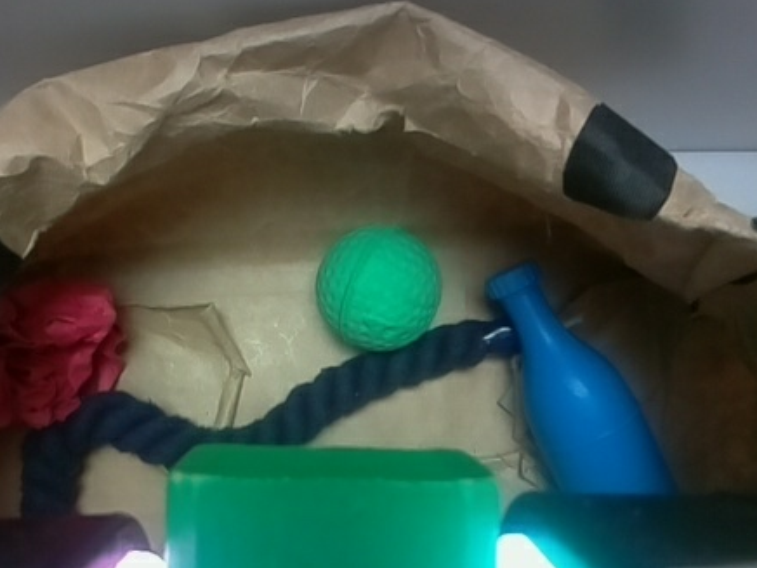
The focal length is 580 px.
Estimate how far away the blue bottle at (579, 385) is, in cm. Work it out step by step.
Actual span ≈ 3.1 cm
Endpoints: (525, 411), (616, 368)
Span in pixels = √((616 - 525)² + (411 - 368)²) = 101 px
Depth = focal length × actual span / span in pixels = 580 × 3.1 / 101 = 17.8 cm
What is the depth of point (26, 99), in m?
0.116
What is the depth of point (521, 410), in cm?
20.2
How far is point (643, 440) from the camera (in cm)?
17.4
